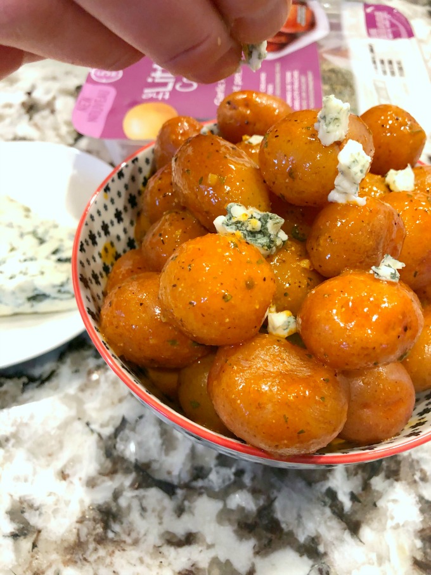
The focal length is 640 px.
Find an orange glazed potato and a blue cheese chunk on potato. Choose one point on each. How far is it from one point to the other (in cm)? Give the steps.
Orange glazed potato: at (277, 395), depth ≈ 17.4 cm
Blue cheese chunk on potato: at (253, 227), depth ≈ 19.4 cm
Gap across the image ≈ 4.7 cm
Depth gap = 19.4 - 17.4 = 2.0 cm
Total distance = sqrt(gap across the image^2 + depth gap^2) = sqrt(4.7^2 + 2.0^2) = 5.1 cm
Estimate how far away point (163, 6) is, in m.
0.165
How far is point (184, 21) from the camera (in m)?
0.170
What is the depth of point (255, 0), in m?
0.173
